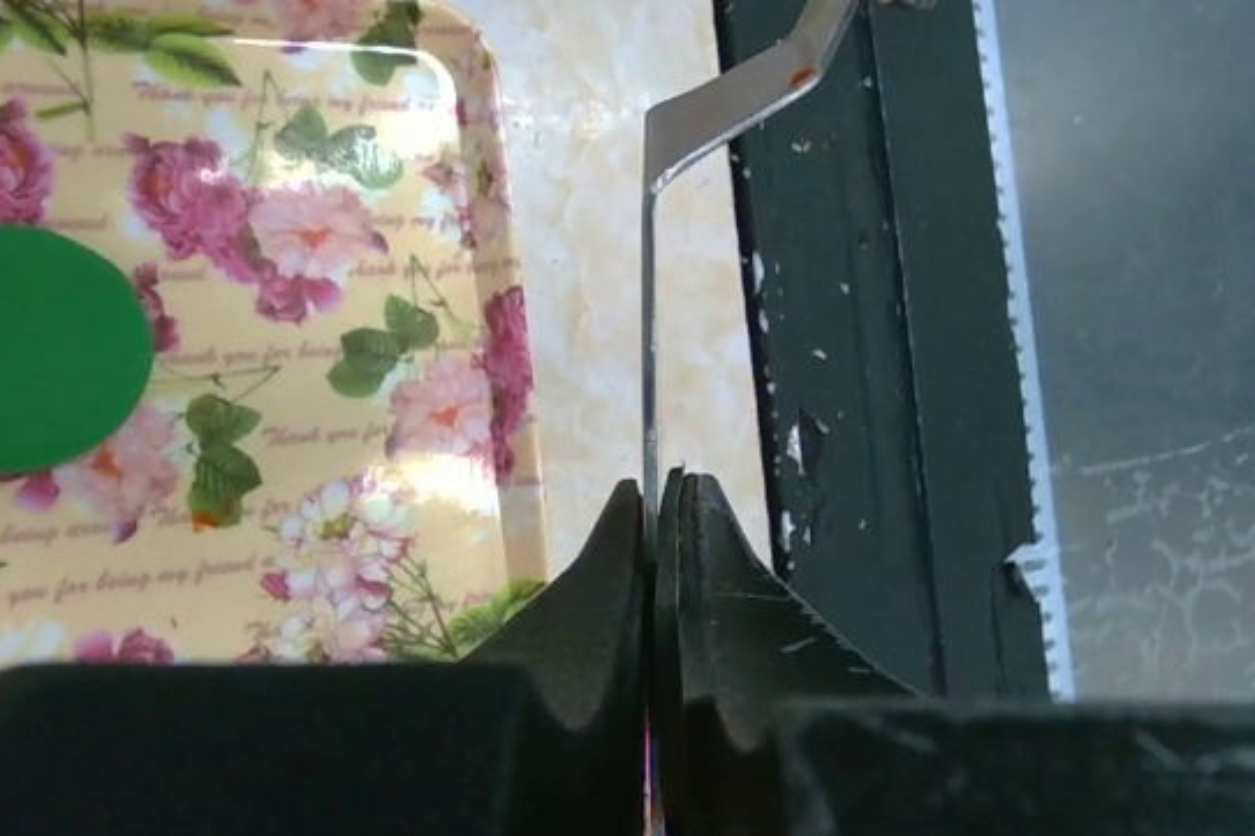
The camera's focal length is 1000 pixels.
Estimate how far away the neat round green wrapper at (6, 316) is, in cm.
25.6
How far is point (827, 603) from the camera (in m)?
0.365
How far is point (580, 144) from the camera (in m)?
0.338
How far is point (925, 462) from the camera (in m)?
0.382
